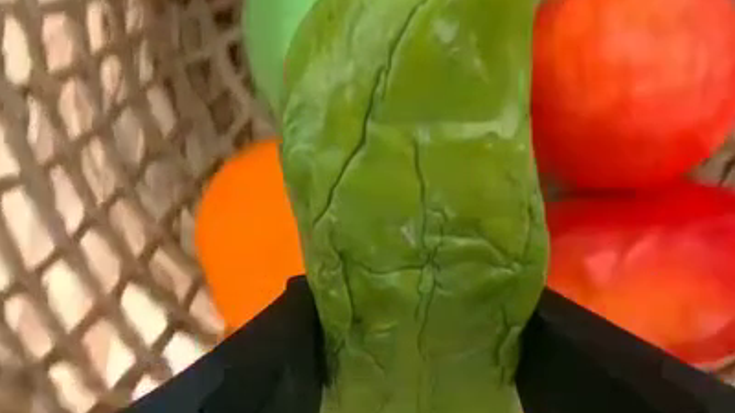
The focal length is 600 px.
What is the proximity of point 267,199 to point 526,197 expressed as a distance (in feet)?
0.395

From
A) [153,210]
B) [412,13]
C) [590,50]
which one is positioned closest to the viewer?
[412,13]

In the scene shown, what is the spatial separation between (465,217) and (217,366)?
0.124 ft

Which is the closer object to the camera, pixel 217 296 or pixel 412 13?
pixel 412 13

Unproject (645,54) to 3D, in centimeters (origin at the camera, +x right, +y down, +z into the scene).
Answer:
(8.0, -4.4, 16.9)

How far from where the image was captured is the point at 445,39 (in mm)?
75

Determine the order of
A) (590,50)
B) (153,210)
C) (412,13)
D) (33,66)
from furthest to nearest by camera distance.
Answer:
(153,210)
(33,66)
(590,50)
(412,13)

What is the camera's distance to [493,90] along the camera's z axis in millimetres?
78

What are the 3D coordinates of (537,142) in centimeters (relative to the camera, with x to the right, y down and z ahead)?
(5.5, -2.1, 19.2)

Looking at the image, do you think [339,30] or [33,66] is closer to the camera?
[339,30]

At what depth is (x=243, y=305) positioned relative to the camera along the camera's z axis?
0.188 metres

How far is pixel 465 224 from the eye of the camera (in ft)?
0.273

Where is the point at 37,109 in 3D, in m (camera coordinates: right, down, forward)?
(-0.114, -0.034, 0.204)

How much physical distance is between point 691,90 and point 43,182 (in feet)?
0.675

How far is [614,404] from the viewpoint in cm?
7.2

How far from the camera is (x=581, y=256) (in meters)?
0.181

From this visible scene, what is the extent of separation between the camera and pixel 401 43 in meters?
0.075

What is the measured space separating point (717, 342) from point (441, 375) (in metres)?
0.117

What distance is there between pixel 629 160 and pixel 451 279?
0.118 m

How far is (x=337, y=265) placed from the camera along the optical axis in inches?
3.42

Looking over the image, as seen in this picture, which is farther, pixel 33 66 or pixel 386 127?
pixel 33 66

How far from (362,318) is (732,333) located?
0.434 ft

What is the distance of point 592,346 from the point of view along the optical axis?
79 mm
